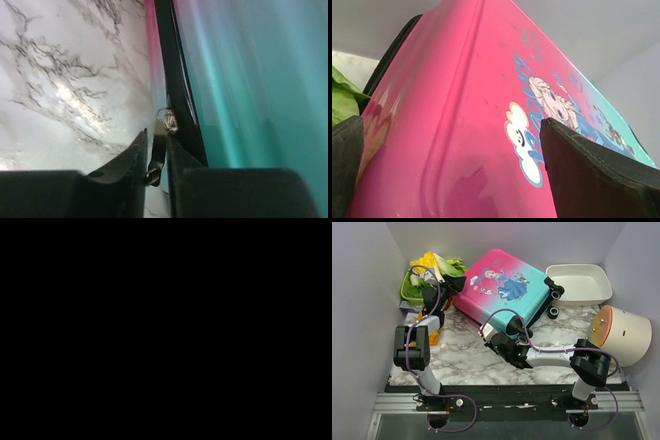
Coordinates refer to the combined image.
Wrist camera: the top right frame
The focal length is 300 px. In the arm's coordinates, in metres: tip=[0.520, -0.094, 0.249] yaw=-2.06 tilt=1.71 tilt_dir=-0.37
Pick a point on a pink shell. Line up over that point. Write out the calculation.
Pink shell: at (463, 131)
Spot straight below the gripper: (443, 133)
Gap right in the image ≈ 0.013 m
Gap up in the image ≈ 0.009 m
Image right, in the arm's axes = (cos(yaw), sin(yaw)) = (cos(-2.06), sin(-2.06)) = (-0.470, -0.883)
Image up, in the arm's axes = (-sin(yaw), cos(yaw)) = (0.883, -0.470)
Move = gap right · image right + gap up · image up = 0.013 · (-0.470, -0.883) + 0.009 · (0.883, -0.470) = (0.002, -0.016) m
New position = tip + move = (0.520, -0.094) + (0.002, -0.016) = (0.522, -0.110) m
Distance to move = √(0.002² + (-0.016)²) = 0.016 m
Lined up already (within 0.02 m)? 0.016 < 0.02, so yes
